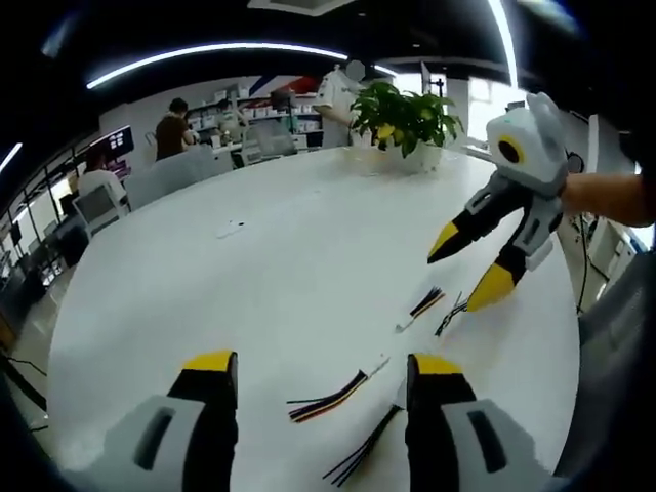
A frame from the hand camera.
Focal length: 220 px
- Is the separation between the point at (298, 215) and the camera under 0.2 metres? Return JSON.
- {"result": false}
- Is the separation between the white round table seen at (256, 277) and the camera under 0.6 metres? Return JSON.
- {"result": true}
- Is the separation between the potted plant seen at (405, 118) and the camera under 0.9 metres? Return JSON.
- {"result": true}
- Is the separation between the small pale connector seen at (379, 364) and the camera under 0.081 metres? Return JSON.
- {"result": false}
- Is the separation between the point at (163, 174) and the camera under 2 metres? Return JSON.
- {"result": true}
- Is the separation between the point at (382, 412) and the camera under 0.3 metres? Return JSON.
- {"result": true}
